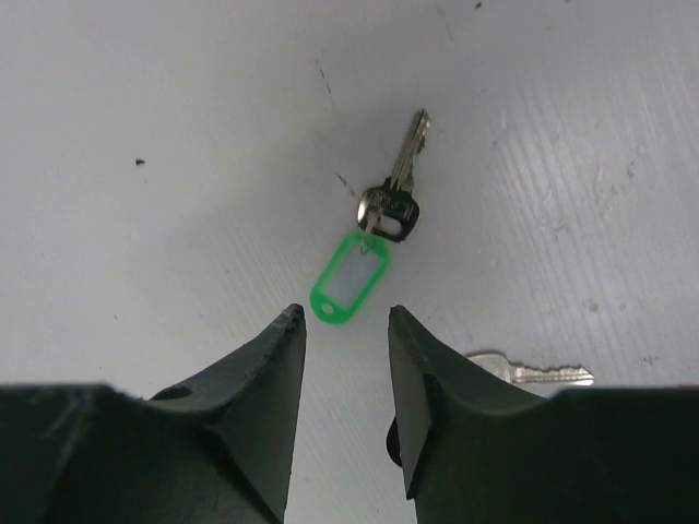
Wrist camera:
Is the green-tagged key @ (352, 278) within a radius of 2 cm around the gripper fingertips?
No.
